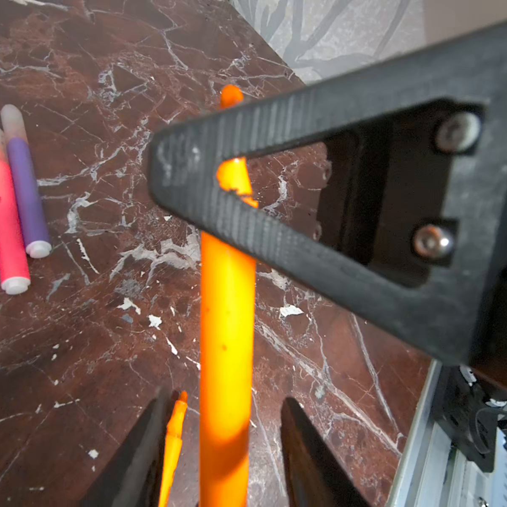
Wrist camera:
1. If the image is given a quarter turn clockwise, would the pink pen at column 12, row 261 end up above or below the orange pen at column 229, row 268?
above
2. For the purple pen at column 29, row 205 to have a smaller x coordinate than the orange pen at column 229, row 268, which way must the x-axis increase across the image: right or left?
right
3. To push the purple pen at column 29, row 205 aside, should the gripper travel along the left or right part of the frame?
left
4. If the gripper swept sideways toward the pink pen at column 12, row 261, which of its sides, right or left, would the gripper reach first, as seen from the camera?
right
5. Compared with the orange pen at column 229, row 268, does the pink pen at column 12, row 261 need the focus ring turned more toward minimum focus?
no
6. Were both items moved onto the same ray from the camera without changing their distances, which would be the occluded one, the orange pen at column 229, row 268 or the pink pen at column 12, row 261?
the pink pen
